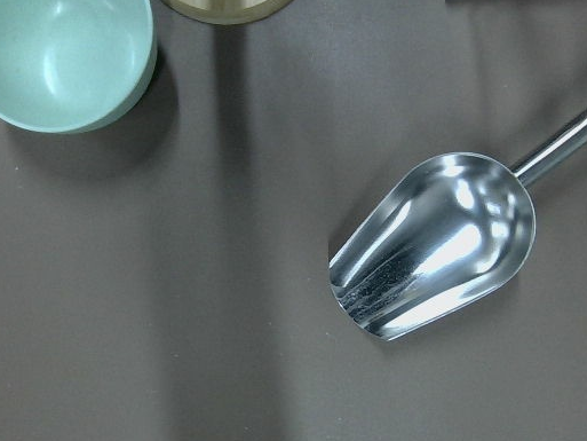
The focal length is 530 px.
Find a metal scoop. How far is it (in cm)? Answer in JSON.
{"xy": [450, 235], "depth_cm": 36.2}
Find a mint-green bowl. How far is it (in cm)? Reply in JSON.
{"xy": [58, 60], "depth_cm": 39.5}
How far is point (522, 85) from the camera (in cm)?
38.7
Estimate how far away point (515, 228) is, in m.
0.350
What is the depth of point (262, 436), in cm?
39.3
